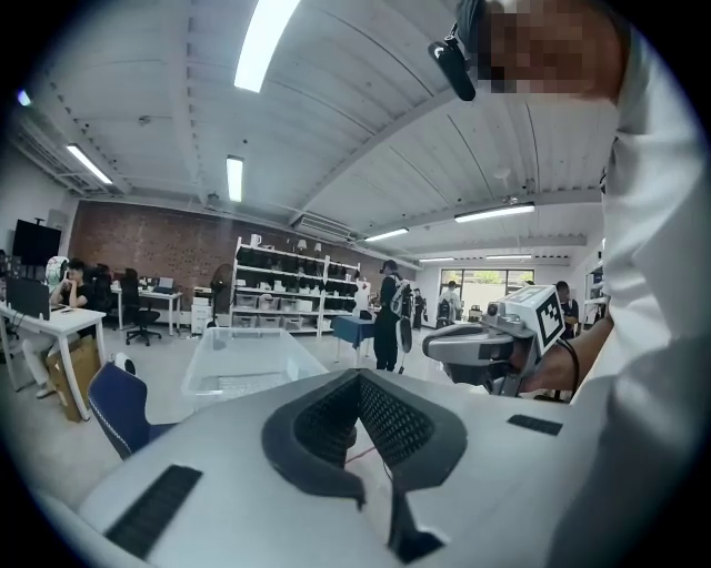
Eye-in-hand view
- Which one is farther, camera-wise: the surface at (483, 351) or the surface at (383, 189)?
- Of the surface at (483, 351) and the surface at (383, 189), the camera is farther from the surface at (383, 189).
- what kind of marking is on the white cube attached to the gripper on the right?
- a black and white square marker code
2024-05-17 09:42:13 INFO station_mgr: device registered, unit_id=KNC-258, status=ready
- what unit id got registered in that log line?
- KNC-258
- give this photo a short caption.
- a wide-angle view of a busy workshop with people, desks and shelves, seen from a gripper.
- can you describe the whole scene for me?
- it's a fisheye view of a bright, open workspace with long ceiling lights and a brick wall at the back. there are desks and chairs on the left, white shelves full of stuff in the middle, and several people around the room. a grey gripper fills the front, and someone in white stands close on the right with another device in hand.
- What's the camera's distance to the container at (242, 363)? Use m.
- Seen from the camera, the container at (242, 363) lies at a depth of 0.81 m.
- Estimate the distance that separates the container at (242, 363) and the surface at (408, 165). Use m.
- Taking depth into account, the container at (242, 363) and the surface at (408, 165) are 2.61 m apart.
